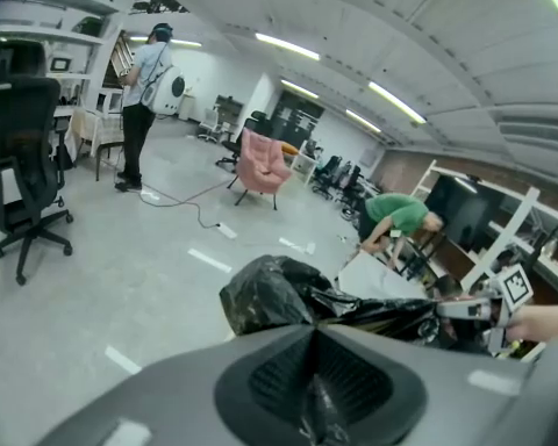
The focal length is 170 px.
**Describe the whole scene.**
A wide, distorted view shows a large room with a pale floor, office chairs, shelves and a pink chair. One person stands on the left with a bag, while another in a green top bends over on the right. A crumpled black plastic bag lies in front of the camera.

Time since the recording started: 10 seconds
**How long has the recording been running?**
10 seconds

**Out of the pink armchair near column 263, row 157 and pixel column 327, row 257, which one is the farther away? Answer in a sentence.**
The pink armchair near column 263, row 157 lies farther out.

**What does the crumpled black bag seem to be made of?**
It seems to be made of thin, shiny plastic.

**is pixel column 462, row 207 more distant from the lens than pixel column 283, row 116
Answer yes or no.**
no

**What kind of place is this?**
An indoor office or workshop space

